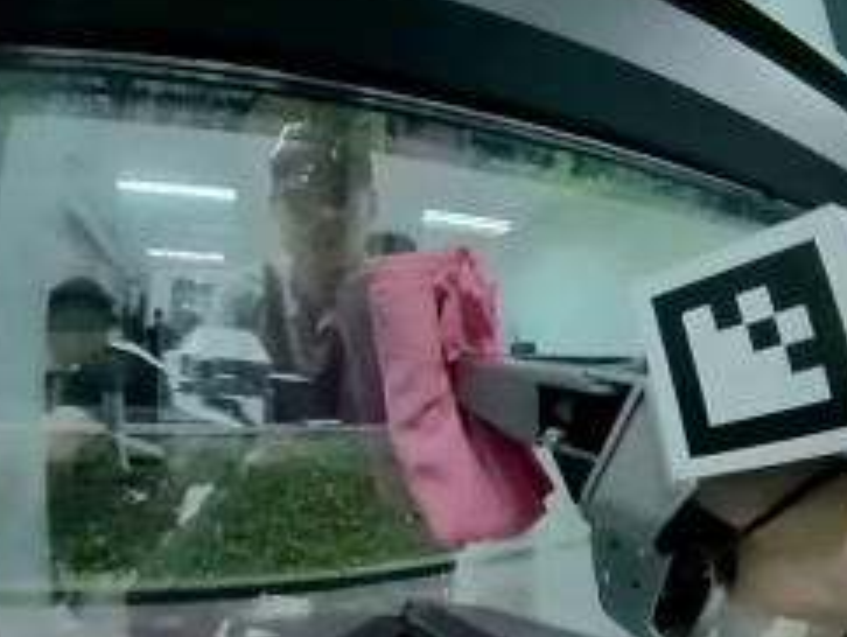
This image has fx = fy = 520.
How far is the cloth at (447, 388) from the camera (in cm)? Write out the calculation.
Real span ≈ 15.0 cm
Endpoints: (410, 254), (490, 537)
Apparent span = √((490 - 410)² + (537 - 254)²) = 294 px
Depth = focal length · real span / apparent span = 520 · 15.0 / 294 = 26.5 cm
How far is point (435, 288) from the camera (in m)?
0.26
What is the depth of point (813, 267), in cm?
12.0
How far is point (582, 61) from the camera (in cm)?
24.9
